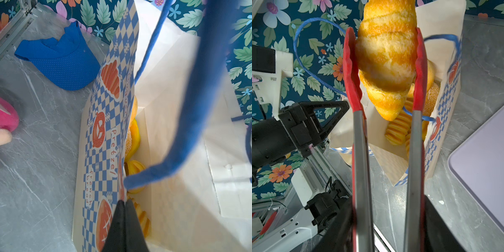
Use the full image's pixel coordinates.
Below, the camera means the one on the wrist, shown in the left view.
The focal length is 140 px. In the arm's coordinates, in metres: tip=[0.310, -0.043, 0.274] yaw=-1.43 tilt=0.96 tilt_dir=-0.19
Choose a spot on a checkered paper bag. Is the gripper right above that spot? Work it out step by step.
Checkered paper bag: pixel (107, 153)
Spot straight below the gripper: (86, 200)
Offset right in the image ≈ 0.006 m
Offset up in the image ≈ 0.052 m
Image right, in the arm's axes = (cos(yaw), sin(yaw)) = (cos(-1.43), sin(-1.43)) = (0.140, -0.990)
Image up, in the arm's axes = (-sin(yaw), cos(yaw)) = (0.990, 0.140)
Move = offset right × image right + offset up × image up = 0.006 × (0.140, -0.990) + 0.052 × (0.990, 0.140) = (0.052, 0.001) m
Goal = tip + move = (0.310, -0.043) + (0.052, 0.001) = (0.362, -0.042) m
Length of the move = √(0.052² + 0.001²) = 0.052 m
Lined up (within 0.02 m)? 0.052 ≥ 0.02, so no
